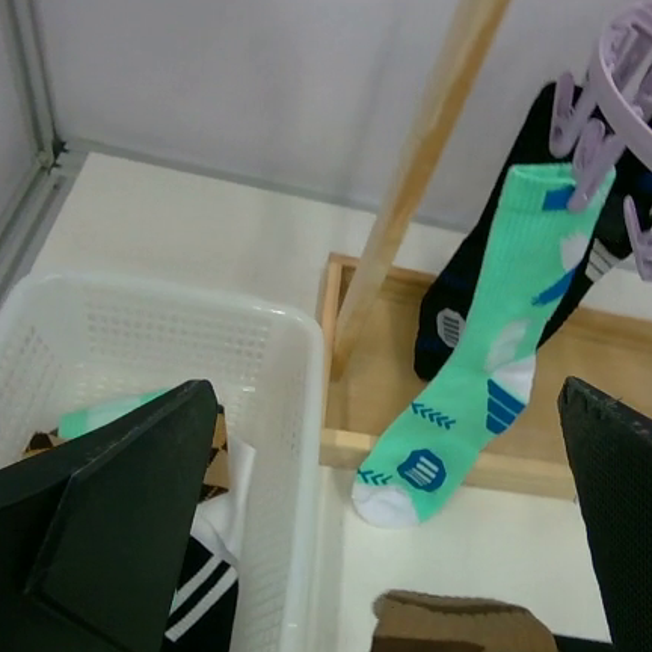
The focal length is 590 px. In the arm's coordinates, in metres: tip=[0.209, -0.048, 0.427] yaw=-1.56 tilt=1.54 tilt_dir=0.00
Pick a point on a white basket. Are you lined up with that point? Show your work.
White basket: at (159, 310)
Where the gripper would land if lowered straight down: (249, 643)
Offset right in the picture ≈ -0.120 m
Offset up in the picture ≈ 0.256 m
Picture right, in the arm's axes = (cos(yaw), sin(yaw)) = (cos(-1.56), sin(-1.56)) = (0.011, -1.000)
Picture up, in the arm's axes = (-sin(yaw), cos(yaw)) = (1.000, 0.011)
Move = offset right · picture right + offset up · picture up = -0.120 · (0.011, -1.000) + 0.256 · (1.000, 0.011) = (0.255, 0.123) m
New position = tip + move = (0.209, -0.048) + (0.255, 0.123) = (0.464, 0.075) m
Length of the move = √(0.255² + 0.123²) = 0.283 m
Lined up (within 0.02 m)? 0.283 ≥ 0.02, so no
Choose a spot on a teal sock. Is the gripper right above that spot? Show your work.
Teal sock: at (491, 362)
Where the gripper would land if lowered straight down: (249, 643)
Offset right in the picture ≈ 0.163 m
Offset up in the picture ≈ 0.201 m
Picture right, in the arm's axes = (cos(yaw), sin(yaw)) = (cos(-1.56), sin(-1.56)) = (0.011, -1.000)
Picture up, in the arm's axes = (-sin(yaw), cos(yaw)) = (1.000, 0.011)
Move = offset right · picture right + offset up · picture up = 0.163 · (0.011, -1.000) + 0.201 · (1.000, 0.011) = (0.203, -0.161) m
New position = tip + move = (0.209, -0.048) + (0.203, -0.161) = (0.412, -0.209) m
Length of the move = √(0.203² + (-0.161)²) = 0.259 m
Lined up (within 0.02 m)? 0.259 ≥ 0.02, so no
